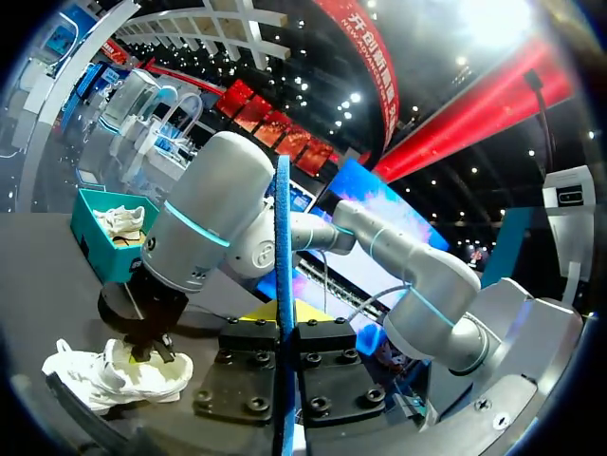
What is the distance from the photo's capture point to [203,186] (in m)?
0.182

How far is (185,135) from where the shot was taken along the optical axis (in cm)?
461.0

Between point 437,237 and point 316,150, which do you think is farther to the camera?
point 316,150

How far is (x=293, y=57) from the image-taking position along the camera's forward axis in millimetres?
3546

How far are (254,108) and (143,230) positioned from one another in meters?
5.700

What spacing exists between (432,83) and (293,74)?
11.348ft

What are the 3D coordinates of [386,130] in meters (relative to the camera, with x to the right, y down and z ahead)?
(1.961, -2.111, 3.713)

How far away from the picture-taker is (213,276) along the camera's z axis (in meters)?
0.862

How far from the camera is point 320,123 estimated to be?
213.05 inches

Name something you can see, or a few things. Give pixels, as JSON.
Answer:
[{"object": "insole", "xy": [283, 237]}]

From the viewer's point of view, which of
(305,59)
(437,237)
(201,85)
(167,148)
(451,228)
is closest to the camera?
(437,237)

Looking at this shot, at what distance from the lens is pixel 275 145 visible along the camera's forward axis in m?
5.428

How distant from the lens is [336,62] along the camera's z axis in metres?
3.082

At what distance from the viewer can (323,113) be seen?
16.317 ft

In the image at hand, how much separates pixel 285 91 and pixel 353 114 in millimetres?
2259

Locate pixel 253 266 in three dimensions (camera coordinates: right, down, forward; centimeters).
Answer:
(-6.4, 5.8, 29.3)

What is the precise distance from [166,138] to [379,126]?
509.0cm

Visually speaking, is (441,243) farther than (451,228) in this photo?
No
